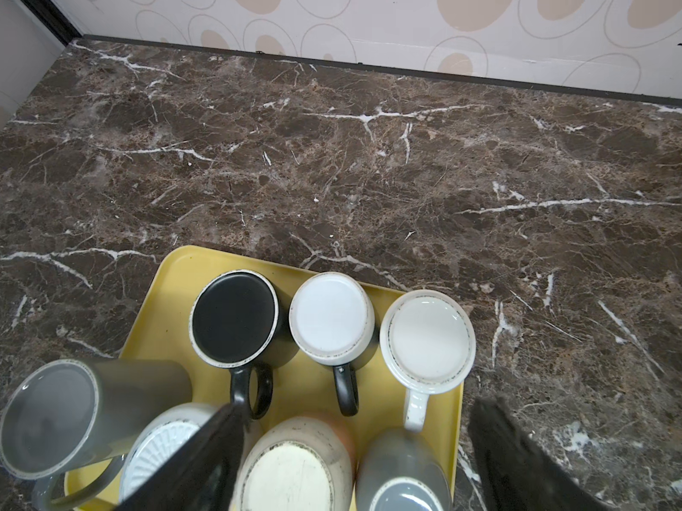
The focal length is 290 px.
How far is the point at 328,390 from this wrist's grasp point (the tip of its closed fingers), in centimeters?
23.7

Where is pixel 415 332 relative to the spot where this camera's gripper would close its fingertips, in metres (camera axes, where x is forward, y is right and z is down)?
(0.148, 0.060, 0.012)

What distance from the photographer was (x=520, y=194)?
1.199 feet

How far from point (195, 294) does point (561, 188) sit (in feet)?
1.61

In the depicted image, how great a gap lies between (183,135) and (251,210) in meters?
0.18

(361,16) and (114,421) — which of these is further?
(361,16)

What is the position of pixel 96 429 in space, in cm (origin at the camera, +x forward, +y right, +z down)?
(22.3, -17.9, 12.0)

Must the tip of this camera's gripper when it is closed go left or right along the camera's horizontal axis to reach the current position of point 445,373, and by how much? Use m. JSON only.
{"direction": "right", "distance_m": 0.082}

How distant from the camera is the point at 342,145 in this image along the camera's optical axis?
1.397ft

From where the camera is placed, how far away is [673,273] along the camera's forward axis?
30.9 centimetres

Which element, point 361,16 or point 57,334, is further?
point 361,16

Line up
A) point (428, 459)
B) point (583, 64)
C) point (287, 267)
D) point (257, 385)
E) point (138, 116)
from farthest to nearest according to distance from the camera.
point (138, 116) > point (583, 64) > point (287, 267) > point (257, 385) > point (428, 459)

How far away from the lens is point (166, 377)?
0.30 meters

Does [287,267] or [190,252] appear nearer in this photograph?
[287,267]

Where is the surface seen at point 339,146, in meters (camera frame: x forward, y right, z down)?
(0.426, -0.001, -0.152)

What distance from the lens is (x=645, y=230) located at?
33.0cm

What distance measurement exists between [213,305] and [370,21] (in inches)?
18.21

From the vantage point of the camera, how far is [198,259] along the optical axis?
1.262 feet

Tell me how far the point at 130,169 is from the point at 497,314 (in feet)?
1.81

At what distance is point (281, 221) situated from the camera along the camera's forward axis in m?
0.40

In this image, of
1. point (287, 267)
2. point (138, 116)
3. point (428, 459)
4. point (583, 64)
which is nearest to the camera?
point (428, 459)

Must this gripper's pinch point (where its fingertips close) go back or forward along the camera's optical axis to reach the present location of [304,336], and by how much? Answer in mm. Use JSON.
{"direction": "forward", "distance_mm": 141}

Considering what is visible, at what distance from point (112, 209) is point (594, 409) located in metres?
0.64

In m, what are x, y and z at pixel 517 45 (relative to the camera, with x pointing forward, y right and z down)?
(0.417, 0.271, -0.301)

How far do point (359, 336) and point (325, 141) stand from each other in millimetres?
303

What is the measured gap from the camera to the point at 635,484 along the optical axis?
0.832 feet

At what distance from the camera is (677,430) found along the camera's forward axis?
0.26m
